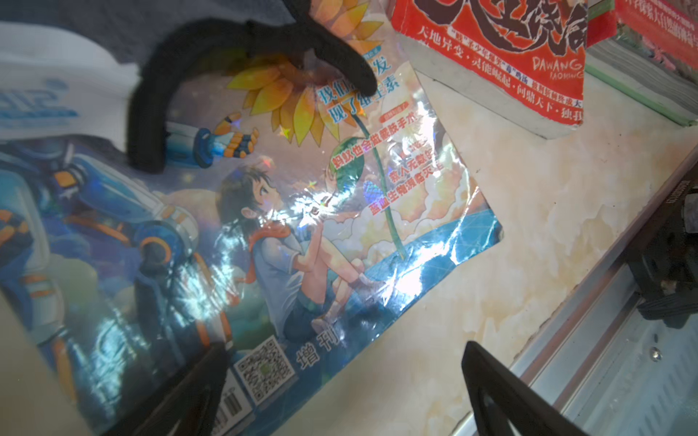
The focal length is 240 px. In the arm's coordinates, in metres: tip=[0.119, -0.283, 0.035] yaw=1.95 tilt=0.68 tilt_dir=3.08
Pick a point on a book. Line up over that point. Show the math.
Book: pixel (302, 226)
Going straight down, the gripper lands at: (334, 338)
Gap right in the picture ≈ -0.016 m
Gap up in the picture ≈ 0.047 m
Picture right, in the arm's axes = (cos(yaw), sin(yaw)) = (cos(1.95), sin(1.95)) = (-0.370, 0.929)
Picture up, in the arm's axes = (-sin(yaw), cos(yaw)) = (-0.929, -0.370)
Move = gap right × picture right + gap up × picture up = -0.016 × (-0.370, 0.929) + 0.047 × (-0.929, -0.370) = (-0.038, -0.032) m
Goal = tip + move = (0.119, -0.283) + (-0.038, -0.032) = (0.081, -0.315) m
Length of the move = √((-0.038)² + (-0.032)²) = 0.050 m
Lined up before the move (within 0.02 m)? 0.050 ≥ 0.02, so no
